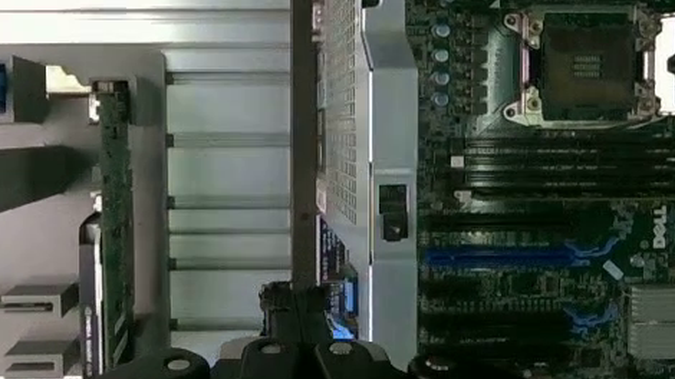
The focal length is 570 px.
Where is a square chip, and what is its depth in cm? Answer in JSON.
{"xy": [588, 71], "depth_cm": 34.2}
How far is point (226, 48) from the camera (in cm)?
35.6
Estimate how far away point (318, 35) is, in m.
0.33
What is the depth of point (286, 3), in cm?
35.5
